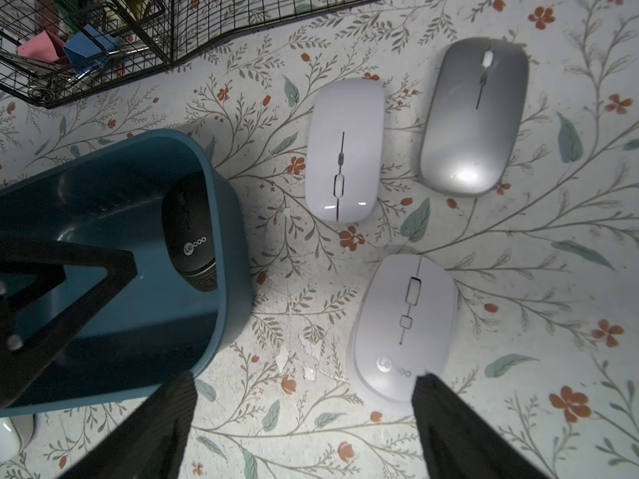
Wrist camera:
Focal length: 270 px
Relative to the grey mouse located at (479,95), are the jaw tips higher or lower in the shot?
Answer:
lower
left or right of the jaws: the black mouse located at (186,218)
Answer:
left
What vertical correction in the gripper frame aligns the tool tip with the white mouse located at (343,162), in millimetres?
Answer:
43 millimetres up
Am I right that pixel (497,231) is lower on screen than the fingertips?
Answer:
no
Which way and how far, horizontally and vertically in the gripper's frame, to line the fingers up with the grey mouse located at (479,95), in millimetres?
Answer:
116 millimetres right / 86 millimetres up
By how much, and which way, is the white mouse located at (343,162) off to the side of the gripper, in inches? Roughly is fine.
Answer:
1 inch to the right
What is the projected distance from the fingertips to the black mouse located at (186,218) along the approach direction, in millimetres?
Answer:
~134 millimetres
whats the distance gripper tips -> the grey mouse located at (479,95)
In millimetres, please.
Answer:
~202 millimetres
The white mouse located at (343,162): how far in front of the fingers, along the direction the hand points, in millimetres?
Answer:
~141 millimetres
